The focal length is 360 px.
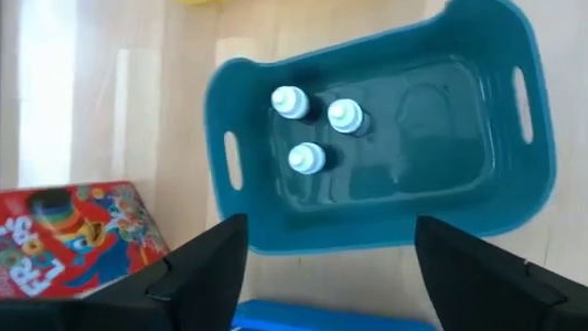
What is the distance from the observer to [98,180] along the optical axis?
29.9 cm

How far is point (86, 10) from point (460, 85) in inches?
11.76

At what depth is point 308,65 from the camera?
0.666ft

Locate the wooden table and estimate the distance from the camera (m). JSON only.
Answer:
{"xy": [107, 109], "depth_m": 0.294}

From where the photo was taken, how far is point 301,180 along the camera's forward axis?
233 mm

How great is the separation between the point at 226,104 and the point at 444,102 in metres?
0.125

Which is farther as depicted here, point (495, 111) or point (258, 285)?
point (258, 285)

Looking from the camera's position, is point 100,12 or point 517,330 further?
point 100,12

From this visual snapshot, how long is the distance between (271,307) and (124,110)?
192mm

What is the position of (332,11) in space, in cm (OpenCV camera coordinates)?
(2.5, -9.8, 22.8)

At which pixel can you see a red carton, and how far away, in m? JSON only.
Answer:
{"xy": [46, 241], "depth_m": 0.203}

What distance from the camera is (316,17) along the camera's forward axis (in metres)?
0.231

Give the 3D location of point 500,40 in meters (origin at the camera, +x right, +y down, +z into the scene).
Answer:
(0.094, -0.057, 0.161)

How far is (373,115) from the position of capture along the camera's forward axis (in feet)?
0.715

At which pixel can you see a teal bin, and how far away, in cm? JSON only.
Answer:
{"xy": [515, 191], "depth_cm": 16.3}

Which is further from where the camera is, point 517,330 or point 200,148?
point 200,148

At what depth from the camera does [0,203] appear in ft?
0.643

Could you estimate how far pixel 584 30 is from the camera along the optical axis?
0.182 meters

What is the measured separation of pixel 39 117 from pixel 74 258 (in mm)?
179

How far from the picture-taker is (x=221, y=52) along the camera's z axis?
256mm
